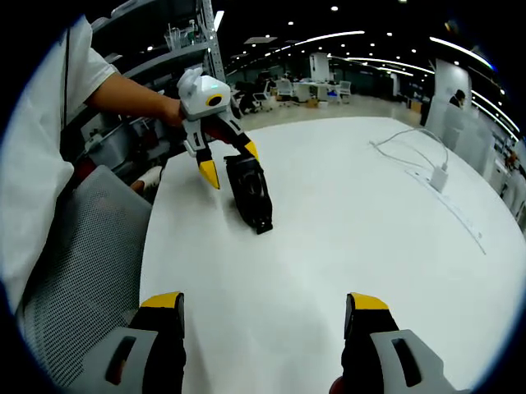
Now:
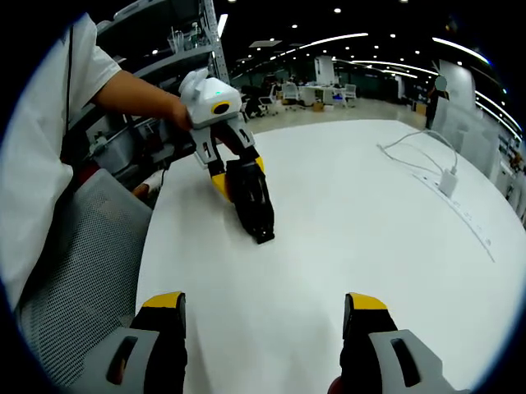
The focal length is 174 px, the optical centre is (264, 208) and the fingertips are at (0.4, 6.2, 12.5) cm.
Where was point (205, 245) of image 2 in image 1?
[205, 238]
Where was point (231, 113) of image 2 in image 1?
[222, 107]
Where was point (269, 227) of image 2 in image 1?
[268, 219]
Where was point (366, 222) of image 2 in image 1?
[359, 216]
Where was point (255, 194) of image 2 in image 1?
[255, 187]
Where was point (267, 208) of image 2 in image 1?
[266, 202]
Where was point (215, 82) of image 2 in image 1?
[209, 79]
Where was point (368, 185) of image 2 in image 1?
[361, 180]
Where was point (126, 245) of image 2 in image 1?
[127, 240]
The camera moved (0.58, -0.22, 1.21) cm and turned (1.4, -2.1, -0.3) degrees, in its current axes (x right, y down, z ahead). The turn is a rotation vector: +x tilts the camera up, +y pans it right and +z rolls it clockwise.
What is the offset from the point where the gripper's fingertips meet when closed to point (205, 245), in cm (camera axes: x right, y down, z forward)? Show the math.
Same point in image 1: (205, 238)
Lens distortion: small
With the camera's turn undone = (205, 238) rotated by (-1.4, 2.1, 0.3) degrees = (212, 242)
Parallax in x = 212 - 205 = 7 px, too small to triangulate
Depth ≈ 22.8 cm
Right of the camera ≈ -8.3 cm
Down from the camera ≈ 5.0 cm
From the fingertips = (right, down, depth) - fingertips = (-8.3, 5.0, 22.8) - (0.4, 6.2, 12.5) = (-8.7, -1.2, 10.3) cm
Would the fingertips close on that exact spot? no
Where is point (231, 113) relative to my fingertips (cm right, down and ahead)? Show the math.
Same point in image 1: (222, 107)
Lens distortion: too large to triangulate
Depth ≈ 22.7 cm
Right of the camera ≈ -4.9 cm
Down from the camera ≈ -14.1 cm
From the fingertips = (right, down, depth) - fingertips = (-4.9, -14.1, 22.7) - (0.4, 6.2, 12.5) = (-5.3, -20.3, 10.2) cm
Would the fingertips close on that exact spot? no
